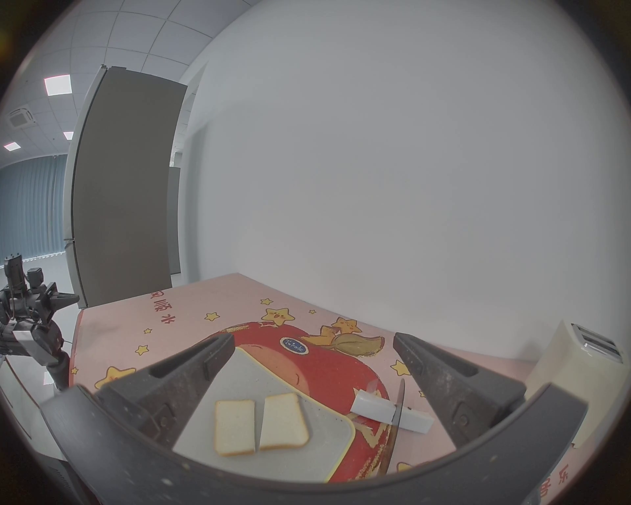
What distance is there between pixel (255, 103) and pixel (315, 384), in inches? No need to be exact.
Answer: 36
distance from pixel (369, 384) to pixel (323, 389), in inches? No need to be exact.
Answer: 3
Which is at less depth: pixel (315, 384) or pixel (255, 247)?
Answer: pixel (315, 384)
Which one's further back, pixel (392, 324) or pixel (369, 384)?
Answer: pixel (392, 324)
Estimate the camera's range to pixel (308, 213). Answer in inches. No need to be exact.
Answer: 18
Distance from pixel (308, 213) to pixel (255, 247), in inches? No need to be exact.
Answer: 10
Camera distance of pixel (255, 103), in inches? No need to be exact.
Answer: 21
